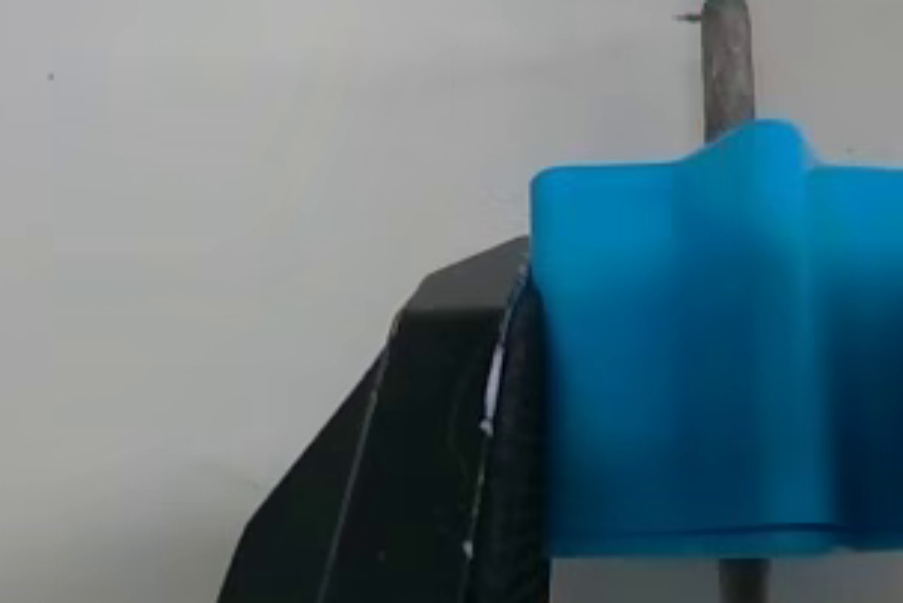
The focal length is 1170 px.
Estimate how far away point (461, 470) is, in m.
0.065
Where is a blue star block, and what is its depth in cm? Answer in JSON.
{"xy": [752, 354], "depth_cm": 7.8}
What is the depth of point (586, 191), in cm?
8.6
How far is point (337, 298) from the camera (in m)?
0.105
